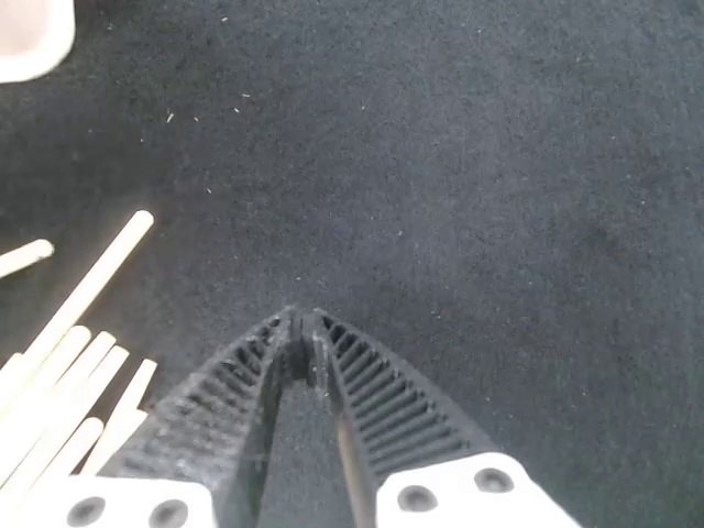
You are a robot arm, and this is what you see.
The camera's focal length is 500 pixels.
how far between pixel (509,186) and the basket near (32,37)
(a) 16.4 cm (b) 30.1 cm
Answer: a
At what distance from the camera does the basket near (32,37) appear?
(a) 16.4 cm (b) 35.3 cm
Answer: a
Is pixel (294,147) more than 27 cm from where the picture was taken?
(a) Yes (b) No
Answer: b
For this image, determine the depth of the piled chopsticks near (66,364).
(a) 9.2 cm (b) 14.5 cm (c) 22.9 cm (d) 5.8 cm
Answer: b
Please report the distance between the lens and pixel (398,179).
(a) 16.2 cm (b) 25.3 cm
Answer: a
